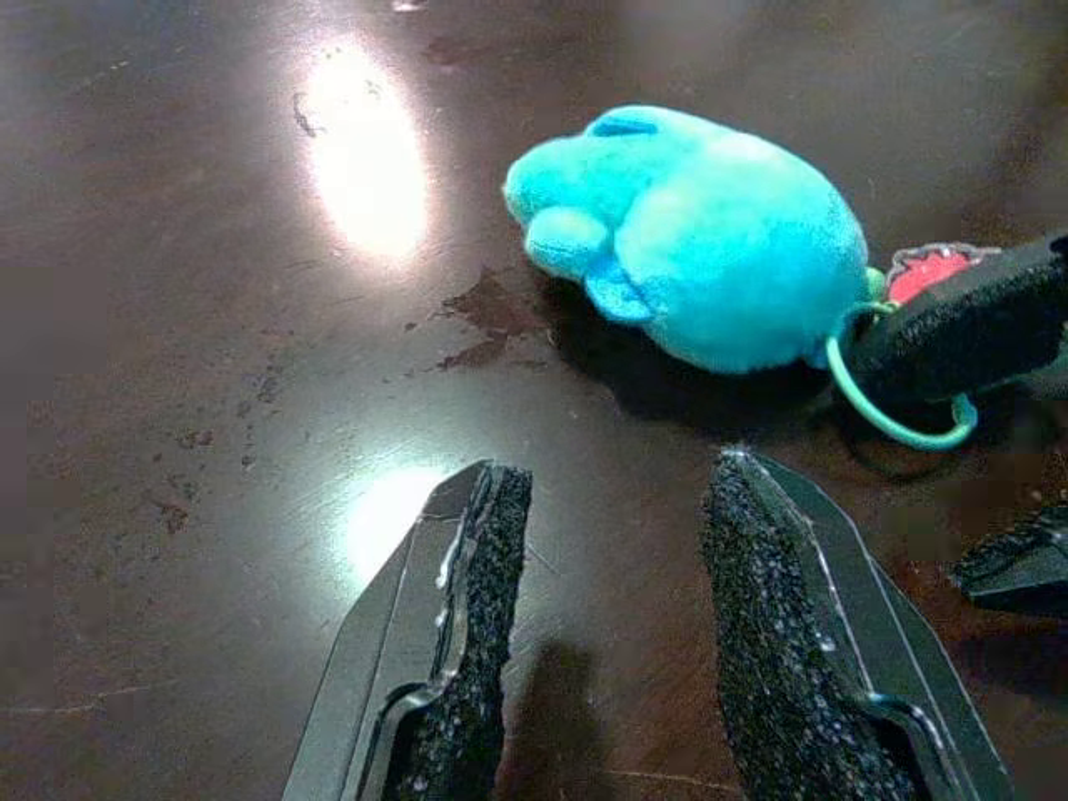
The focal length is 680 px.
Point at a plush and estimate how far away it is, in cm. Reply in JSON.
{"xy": [703, 237], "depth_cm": 15.9}
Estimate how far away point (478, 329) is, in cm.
18.8
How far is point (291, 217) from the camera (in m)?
0.221
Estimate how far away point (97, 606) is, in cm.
14.2
